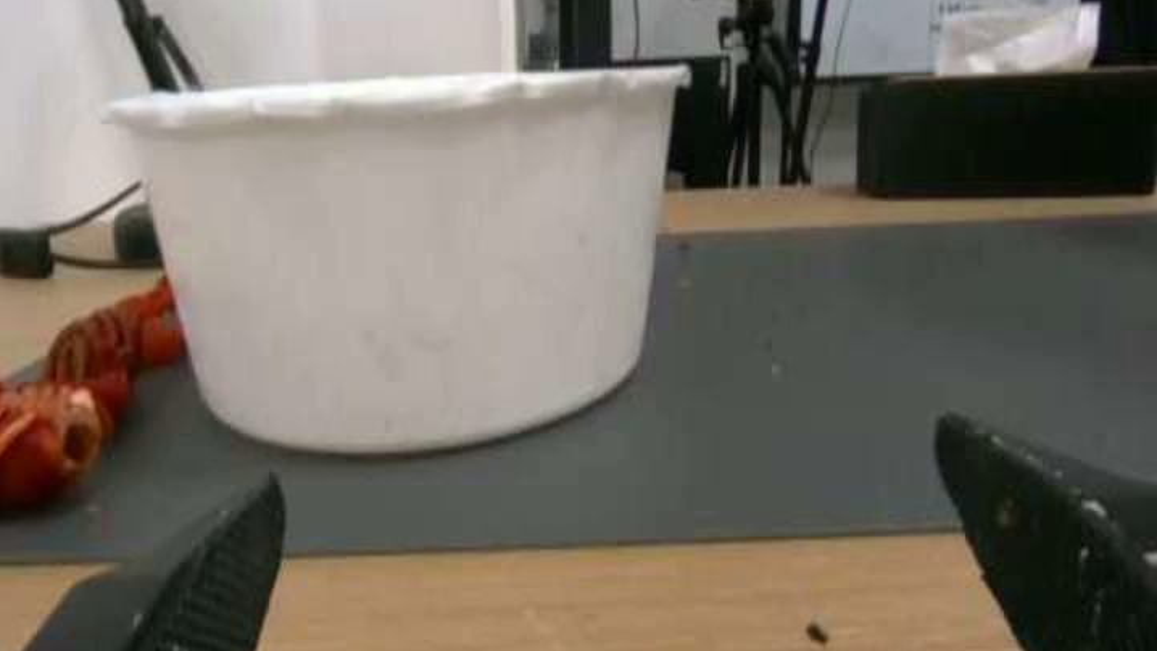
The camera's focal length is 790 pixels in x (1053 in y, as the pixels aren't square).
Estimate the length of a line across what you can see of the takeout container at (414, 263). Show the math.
Actual size ~ 17.1 cm
Edges: (171, 278), (653, 250)
Size in pixels = sqrt((653 - 171)**2 + (278 - 250)**2) = 483 px
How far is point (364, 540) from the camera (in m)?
0.22
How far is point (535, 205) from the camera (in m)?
0.24
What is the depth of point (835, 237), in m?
0.55
